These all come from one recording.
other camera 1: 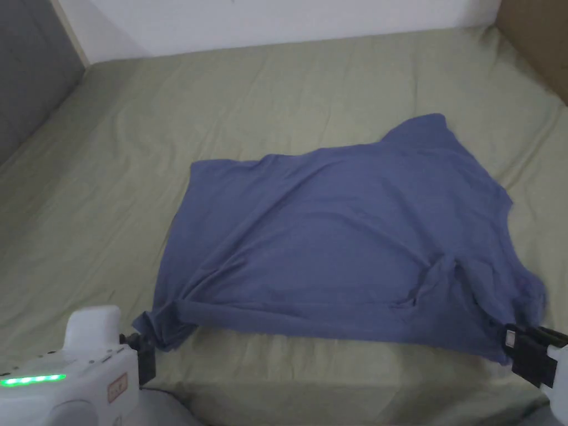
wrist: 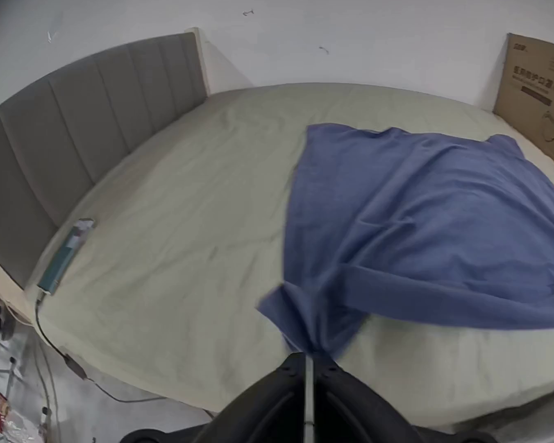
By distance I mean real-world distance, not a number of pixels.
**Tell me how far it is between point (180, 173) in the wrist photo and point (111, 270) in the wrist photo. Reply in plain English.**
The distance separating point (180, 173) in the wrist photo and point (111, 270) in the wrist photo is roughly 22.9 centimeters.

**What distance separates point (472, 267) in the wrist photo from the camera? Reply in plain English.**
The distance between the lens and point (472, 267) in the wrist photo is 17.9 centimeters.

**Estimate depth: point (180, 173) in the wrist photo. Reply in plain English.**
From where the picture was taken, point (180, 173) in the wrist photo is about 43.2 centimeters away.

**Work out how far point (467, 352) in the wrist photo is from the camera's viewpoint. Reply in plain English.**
The depth of point (467, 352) in the wrist photo is 13.2 centimeters.

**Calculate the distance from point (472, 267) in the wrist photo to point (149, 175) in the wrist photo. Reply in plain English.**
Measured point to point, point (472, 267) in the wrist photo and point (149, 175) in the wrist photo are 57.4 centimeters apart.

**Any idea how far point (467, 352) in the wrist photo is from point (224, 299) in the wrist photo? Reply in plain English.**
Measured in 3D, the distance from point (467, 352) in the wrist photo to point (224, 299) in the wrist photo is 23.6 centimeters.

